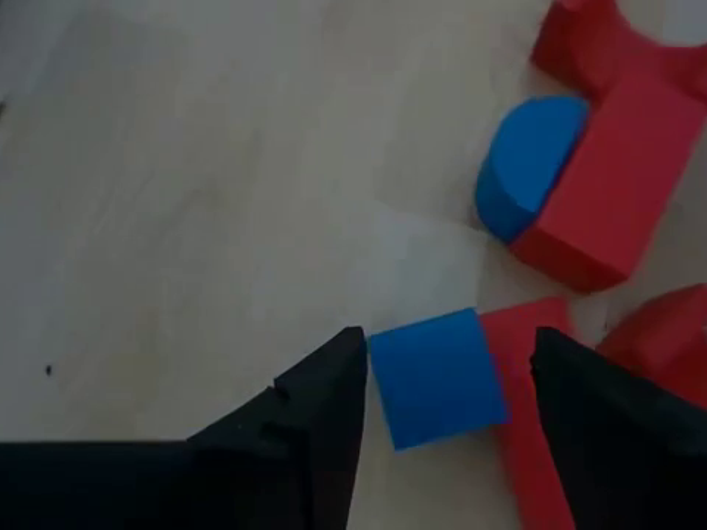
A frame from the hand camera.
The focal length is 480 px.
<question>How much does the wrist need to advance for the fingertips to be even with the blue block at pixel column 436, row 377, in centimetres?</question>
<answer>Around 1.0 centimetres</answer>
